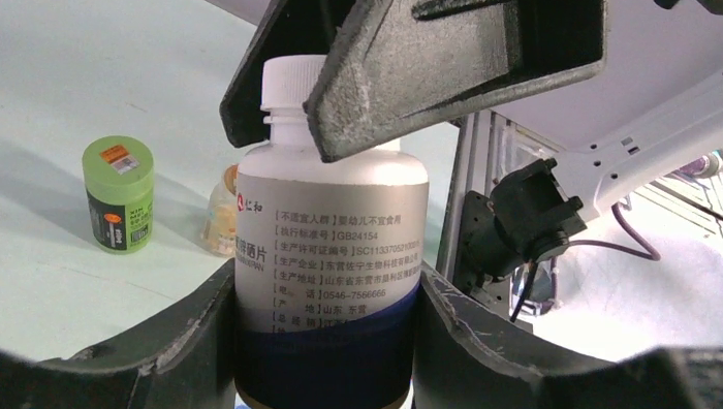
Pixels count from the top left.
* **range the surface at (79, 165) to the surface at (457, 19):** 0.437 meters
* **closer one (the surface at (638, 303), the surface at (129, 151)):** The surface at (129, 151)
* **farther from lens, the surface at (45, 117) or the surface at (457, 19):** The surface at (45, 117)
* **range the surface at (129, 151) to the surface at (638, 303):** 0.657 meters
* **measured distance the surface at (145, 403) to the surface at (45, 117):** 0.491 meters
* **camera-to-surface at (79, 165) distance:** 0.420 meters
